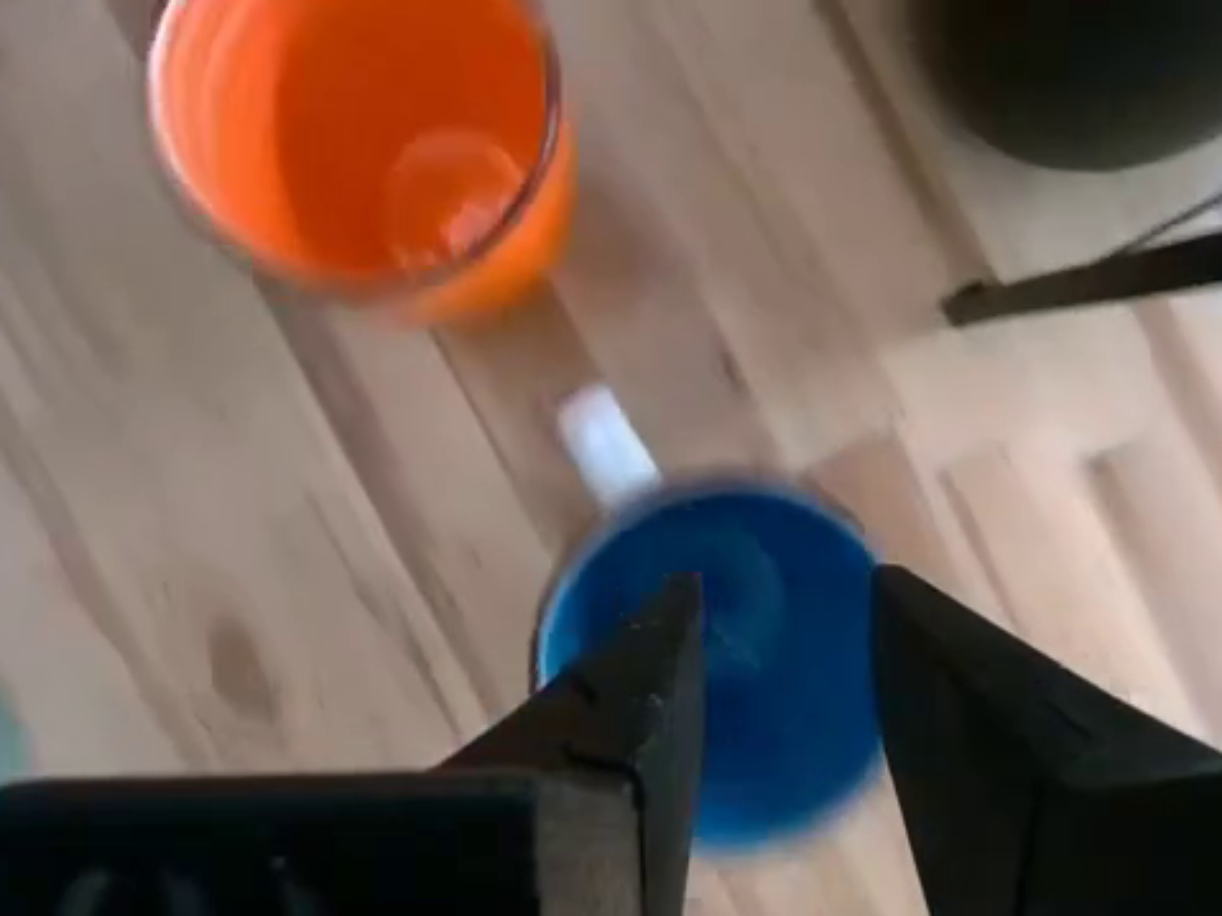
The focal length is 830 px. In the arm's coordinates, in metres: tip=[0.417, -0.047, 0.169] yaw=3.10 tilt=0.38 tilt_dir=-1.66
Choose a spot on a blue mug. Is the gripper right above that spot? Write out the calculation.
Blue mug: pixel (799, 769)
Where the gripper would land: (739, 528)
Offset right in the picture ≈ 0.012 m
Offset up in the picture ≈ -0.058 m
Picture right, in the arm's axes = (cos(yaw), sin(yaw)) = (cos(3.10), sin(3.10)) = (-0.999, 0.042)
Picture up, in the arm's axes = (-sin(yaw), cos(yaw)) = (-0.042, -0.999)
Move = offset right * picture right + offset up * picture up = 0.012 * (-0.999, 0.042) + (-0.058) * (-0.042, -0.999) = (-0.010, 0.058) m
Target = tip + move = (0.417, -0.047) + (-0.010, 0.058) = (0.407, 0.011) m
Length of the move = sqrt((-0.010)^2 + 0.058^2) = 0.059 m
Lined up (within 0.02 m)? 0.059 >= 0.02, so no
